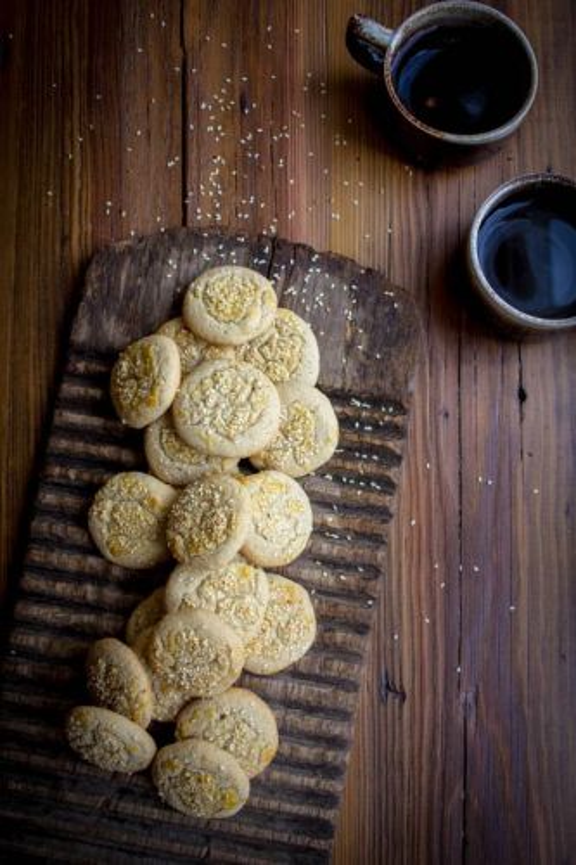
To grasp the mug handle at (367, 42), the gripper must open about 2.6 centimeters.
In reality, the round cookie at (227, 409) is 5.6 centimeters wide.
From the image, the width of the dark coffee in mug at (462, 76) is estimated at 7.7 centimeters.
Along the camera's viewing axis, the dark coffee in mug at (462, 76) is 91.6 centimeters out.
